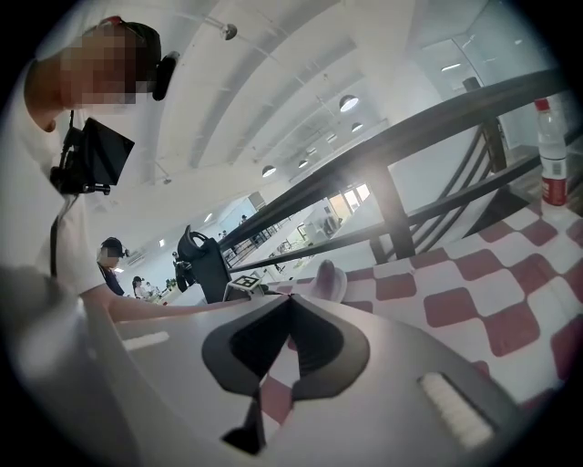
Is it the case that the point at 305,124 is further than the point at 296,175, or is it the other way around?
the point at 296,175

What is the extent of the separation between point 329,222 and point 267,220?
6.319 meters

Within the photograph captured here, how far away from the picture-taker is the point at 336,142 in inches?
206.87

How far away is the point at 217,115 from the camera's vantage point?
8.509 feet

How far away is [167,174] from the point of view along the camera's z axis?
3.063 meters

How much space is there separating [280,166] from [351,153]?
6.621 meters

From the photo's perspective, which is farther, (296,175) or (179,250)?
(296,175)

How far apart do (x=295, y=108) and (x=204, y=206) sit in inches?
168.47

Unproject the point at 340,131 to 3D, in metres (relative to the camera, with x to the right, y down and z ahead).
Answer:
(2.031, -4.151, 4.911)

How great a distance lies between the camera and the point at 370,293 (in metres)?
0.270

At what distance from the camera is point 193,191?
3.639 m

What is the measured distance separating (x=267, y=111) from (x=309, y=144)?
2769 mm

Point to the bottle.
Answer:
(552, 155)

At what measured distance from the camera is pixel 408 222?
12.76 inches

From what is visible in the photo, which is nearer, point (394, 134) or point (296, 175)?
point (394, 134)

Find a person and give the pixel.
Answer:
(49, 96)

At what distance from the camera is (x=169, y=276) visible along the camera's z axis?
11.258 feet

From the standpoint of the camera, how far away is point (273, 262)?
27.32 inches

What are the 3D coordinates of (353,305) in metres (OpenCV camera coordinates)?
(0.137, 0.165, 0.270)
